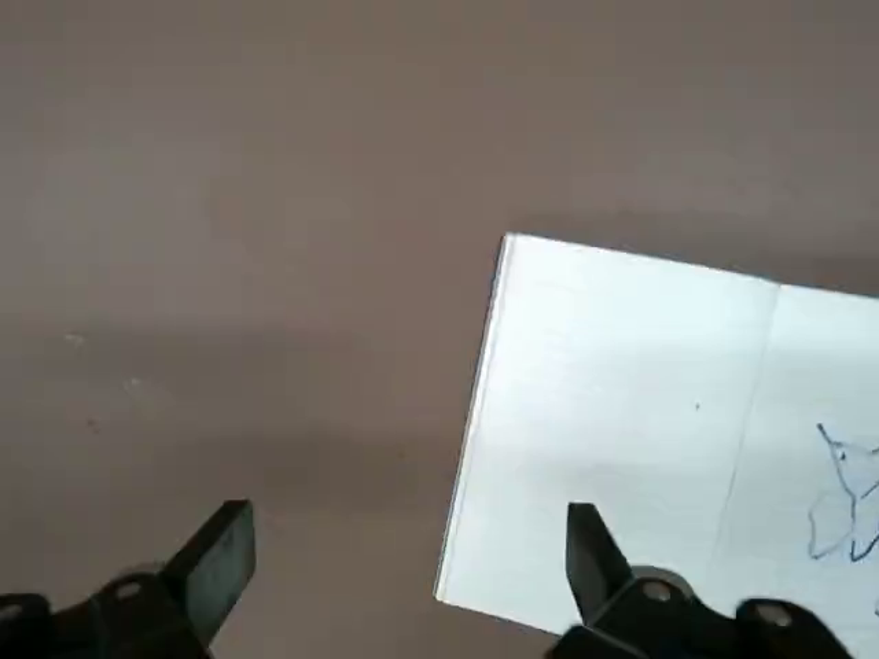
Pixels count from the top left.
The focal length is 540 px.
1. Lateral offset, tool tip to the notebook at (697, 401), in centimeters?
right: 14.4
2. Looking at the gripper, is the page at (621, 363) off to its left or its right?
right
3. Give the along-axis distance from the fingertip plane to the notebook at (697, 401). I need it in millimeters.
134
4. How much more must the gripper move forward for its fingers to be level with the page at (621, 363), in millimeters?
137
